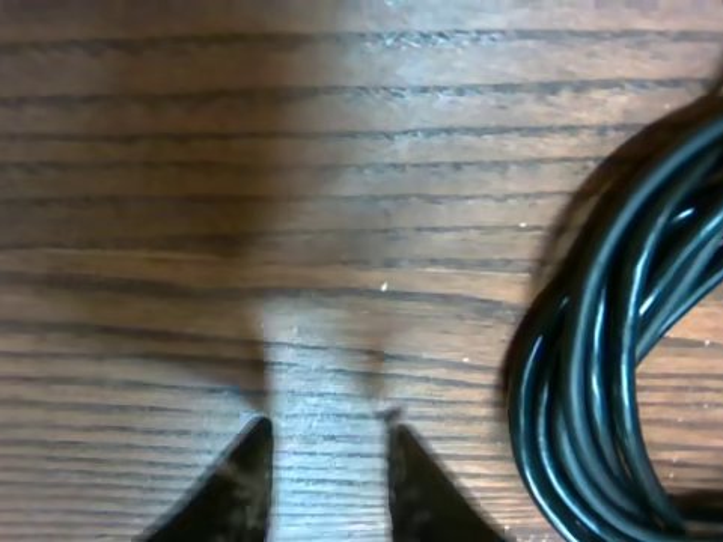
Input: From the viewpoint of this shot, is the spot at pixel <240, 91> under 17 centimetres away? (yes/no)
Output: Yes.
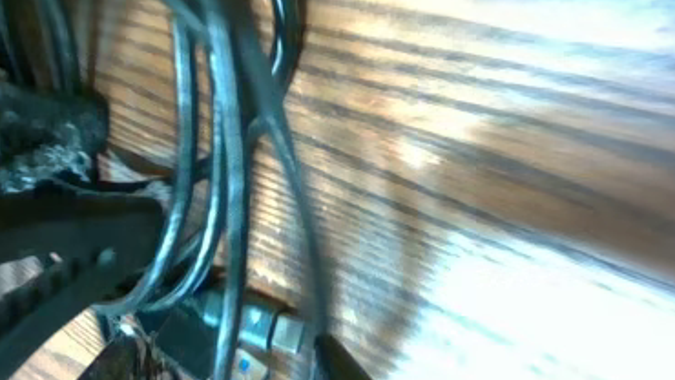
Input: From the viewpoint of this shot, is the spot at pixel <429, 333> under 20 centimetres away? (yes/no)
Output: Yes.
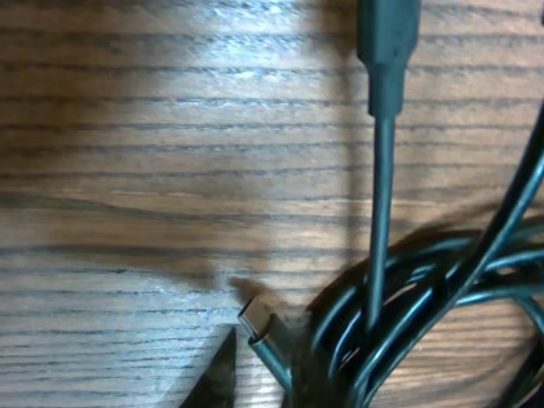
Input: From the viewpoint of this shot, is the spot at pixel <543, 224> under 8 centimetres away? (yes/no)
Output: No.
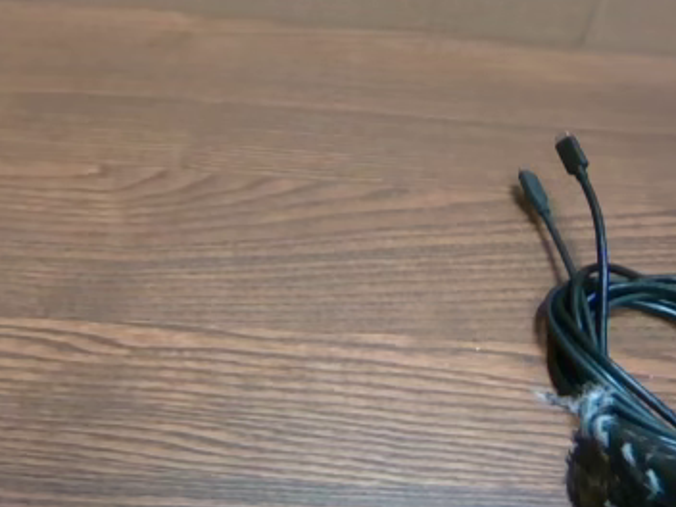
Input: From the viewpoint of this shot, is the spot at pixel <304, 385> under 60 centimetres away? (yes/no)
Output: Yes.
